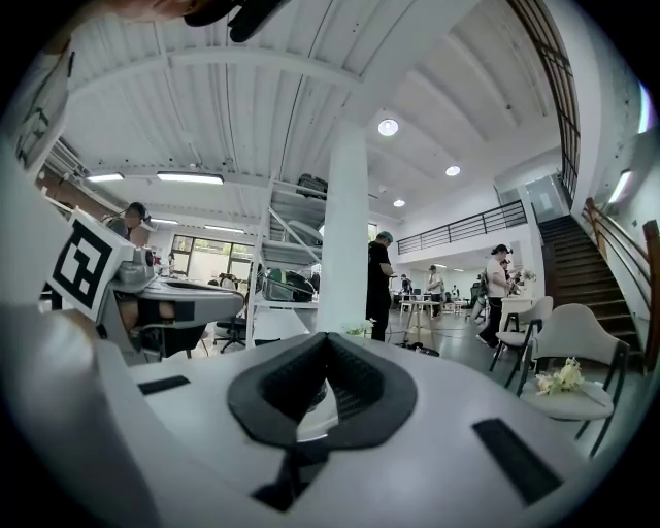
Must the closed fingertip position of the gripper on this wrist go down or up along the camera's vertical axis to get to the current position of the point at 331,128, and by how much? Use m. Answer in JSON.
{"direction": "up", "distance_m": 1.573}

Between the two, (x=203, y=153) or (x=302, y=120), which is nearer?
(x=302, y=120)

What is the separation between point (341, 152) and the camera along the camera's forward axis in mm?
1094

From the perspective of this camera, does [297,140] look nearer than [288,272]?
No

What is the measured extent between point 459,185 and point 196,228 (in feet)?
31.808

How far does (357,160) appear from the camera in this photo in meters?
1.114

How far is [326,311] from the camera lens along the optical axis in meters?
0.884

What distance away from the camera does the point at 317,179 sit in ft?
4.058

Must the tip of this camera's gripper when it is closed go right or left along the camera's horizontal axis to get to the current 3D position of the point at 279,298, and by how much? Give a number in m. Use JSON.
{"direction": "left", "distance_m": 0.335}

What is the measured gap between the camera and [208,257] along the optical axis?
4353 millimetres

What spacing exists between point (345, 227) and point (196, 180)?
8.289 feet

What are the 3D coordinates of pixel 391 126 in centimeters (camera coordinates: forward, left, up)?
(313.6, -160.7, 339.7)

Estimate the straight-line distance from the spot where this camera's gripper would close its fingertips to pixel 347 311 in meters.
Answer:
0.827

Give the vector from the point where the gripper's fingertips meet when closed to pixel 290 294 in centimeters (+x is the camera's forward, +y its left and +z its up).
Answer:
(96.3, 26.6, -20.3)

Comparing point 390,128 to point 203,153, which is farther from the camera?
point 390,128

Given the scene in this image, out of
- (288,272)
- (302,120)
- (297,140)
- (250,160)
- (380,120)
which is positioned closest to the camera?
(288,272)

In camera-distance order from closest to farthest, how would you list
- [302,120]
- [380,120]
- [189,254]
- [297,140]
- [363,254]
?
[363,254] → [302,120] → [297,140] → [380,120] → [189,254]

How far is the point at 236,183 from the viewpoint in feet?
7.496

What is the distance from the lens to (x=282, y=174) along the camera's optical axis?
93.69 inches

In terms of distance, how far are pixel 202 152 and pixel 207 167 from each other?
366 millimetres

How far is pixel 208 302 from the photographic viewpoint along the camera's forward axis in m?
0.112

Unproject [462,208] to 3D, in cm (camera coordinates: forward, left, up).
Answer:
(463.3, -500.2, 185.2)

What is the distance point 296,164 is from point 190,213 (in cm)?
378.6

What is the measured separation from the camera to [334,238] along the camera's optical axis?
954mm

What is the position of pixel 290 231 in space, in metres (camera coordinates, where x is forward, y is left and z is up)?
(1.078, 0.274, 0.190)

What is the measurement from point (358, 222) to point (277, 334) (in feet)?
4.191

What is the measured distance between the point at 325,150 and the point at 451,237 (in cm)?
566.6
